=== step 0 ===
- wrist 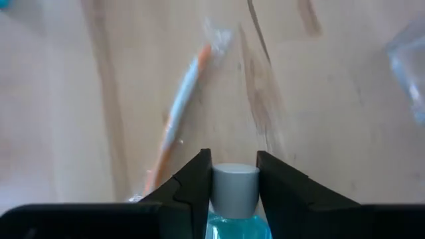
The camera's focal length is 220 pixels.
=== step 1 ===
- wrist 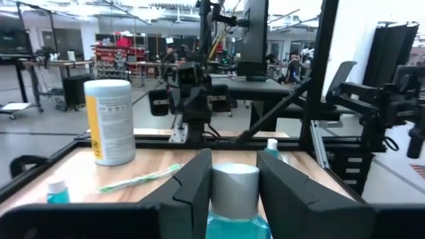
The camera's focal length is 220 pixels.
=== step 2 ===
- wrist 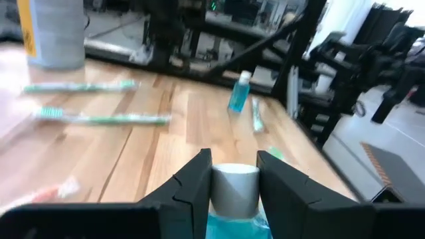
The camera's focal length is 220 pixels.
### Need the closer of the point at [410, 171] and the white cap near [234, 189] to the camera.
The white cap near [234, 189] is closer.

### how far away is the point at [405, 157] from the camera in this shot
The point at [405, 157] sits about 260.1 cm away.

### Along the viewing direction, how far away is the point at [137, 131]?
Looks like 34.5 cm.

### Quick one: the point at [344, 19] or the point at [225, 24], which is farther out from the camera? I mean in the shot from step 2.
the point at [344, 19]

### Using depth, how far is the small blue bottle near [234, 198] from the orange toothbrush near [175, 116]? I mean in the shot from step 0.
Somewhere around 7.9 cm.

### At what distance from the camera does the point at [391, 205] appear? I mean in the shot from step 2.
It's 3.7 cm away.

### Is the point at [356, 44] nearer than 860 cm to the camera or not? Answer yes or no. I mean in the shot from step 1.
yes

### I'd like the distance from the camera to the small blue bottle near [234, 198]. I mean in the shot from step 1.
It's roughly 9.4 cm from the lens.

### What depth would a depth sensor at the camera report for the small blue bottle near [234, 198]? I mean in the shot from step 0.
Estimated at 8.8 cm.

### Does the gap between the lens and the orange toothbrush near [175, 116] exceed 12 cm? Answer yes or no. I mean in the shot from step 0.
yes

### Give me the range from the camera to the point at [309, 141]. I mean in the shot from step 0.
I'd say 14.5 cm.

